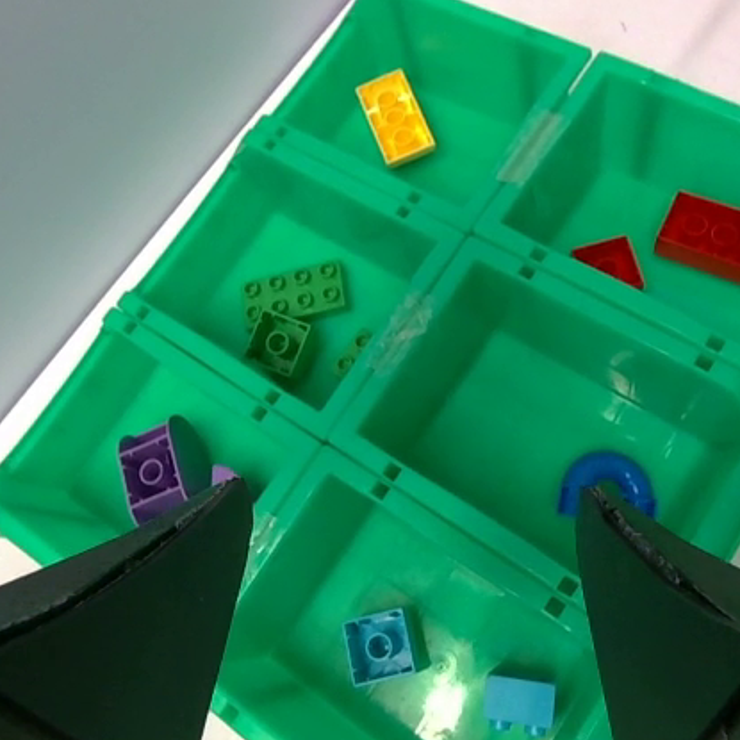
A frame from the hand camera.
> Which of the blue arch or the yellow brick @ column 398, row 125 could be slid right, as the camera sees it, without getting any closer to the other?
the blue arch
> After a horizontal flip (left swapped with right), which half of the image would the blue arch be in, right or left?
left
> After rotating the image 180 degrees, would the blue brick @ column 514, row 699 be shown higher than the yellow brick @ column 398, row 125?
yes
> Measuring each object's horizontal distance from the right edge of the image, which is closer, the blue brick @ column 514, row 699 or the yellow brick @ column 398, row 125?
the blue brick
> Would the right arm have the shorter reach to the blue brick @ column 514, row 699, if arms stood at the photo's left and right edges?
yes
